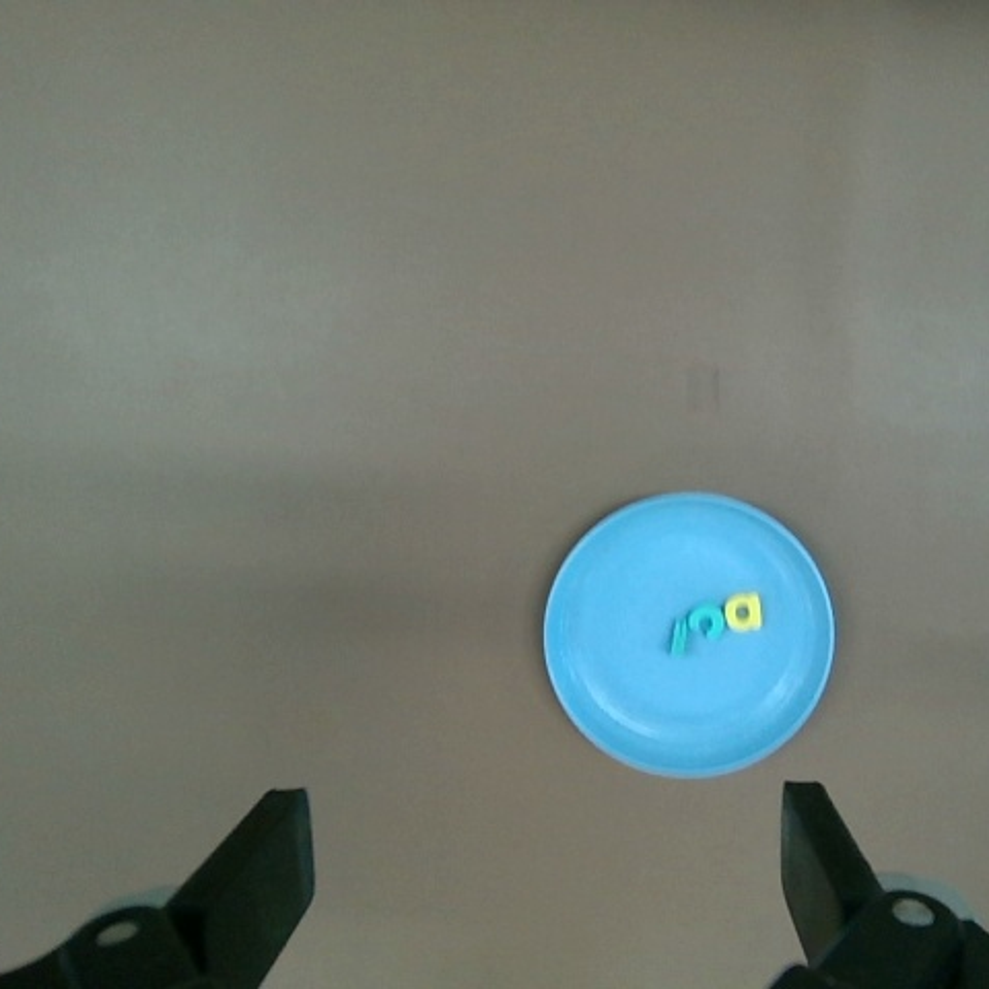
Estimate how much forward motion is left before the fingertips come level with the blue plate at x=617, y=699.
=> The approach-axis offset between the TCP and the blue plate at x=617, y=699 is 0.397 m.
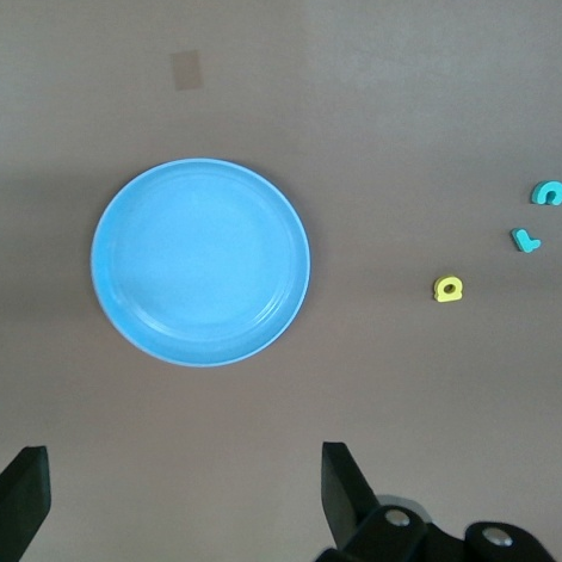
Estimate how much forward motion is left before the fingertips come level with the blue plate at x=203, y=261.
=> The approach-axis offset between the TCP and the blue plate at x=203, y=261 is 0.280 m.
